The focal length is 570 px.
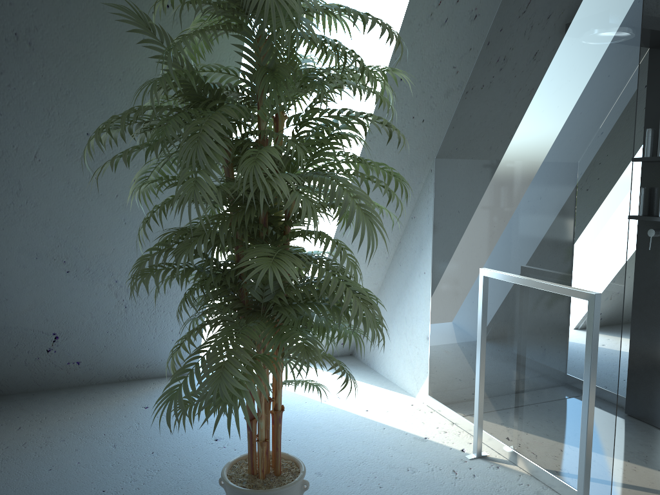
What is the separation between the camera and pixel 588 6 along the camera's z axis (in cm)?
207

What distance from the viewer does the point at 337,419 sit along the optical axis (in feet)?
9.82

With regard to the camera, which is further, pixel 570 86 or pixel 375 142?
pixel 375 142

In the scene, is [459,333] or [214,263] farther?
[459,333]

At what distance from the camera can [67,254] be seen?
108 inches

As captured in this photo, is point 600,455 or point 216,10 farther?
point 600,455

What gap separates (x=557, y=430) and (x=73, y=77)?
2.34 m

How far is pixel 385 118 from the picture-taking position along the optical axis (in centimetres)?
276

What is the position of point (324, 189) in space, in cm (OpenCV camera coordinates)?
(-1, -15, 152)

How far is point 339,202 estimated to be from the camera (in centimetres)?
164

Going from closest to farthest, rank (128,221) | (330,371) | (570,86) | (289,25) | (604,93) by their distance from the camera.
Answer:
(289,25) → (604,93) → (570,86) → (128,221) → (330,371)

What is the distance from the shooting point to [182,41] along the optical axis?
1506mm

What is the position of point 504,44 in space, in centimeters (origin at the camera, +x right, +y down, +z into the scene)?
(76, -89, 250)

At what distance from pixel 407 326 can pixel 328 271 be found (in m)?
1.83

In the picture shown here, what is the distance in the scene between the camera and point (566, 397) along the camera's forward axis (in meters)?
2.23

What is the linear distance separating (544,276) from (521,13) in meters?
1.10

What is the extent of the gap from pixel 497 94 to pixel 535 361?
118cm

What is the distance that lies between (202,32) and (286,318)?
83 cm

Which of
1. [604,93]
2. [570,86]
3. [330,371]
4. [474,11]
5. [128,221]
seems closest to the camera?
[604,93]

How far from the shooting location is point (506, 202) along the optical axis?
8.27ft

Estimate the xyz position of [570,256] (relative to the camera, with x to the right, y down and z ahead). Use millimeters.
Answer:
(923, 33, 2190)

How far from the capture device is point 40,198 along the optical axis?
2494mm

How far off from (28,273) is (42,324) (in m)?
0.38
